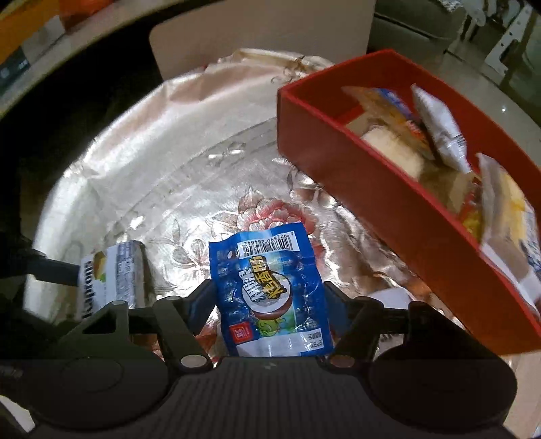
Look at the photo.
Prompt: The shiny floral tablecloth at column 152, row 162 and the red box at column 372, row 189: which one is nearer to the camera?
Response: the red box

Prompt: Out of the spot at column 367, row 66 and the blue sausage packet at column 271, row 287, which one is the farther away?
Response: the spot at column 367, row 66

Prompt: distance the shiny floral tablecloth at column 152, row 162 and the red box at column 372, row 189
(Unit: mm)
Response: about 201mm

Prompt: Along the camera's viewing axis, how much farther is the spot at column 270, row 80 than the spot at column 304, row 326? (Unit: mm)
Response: about 159mm

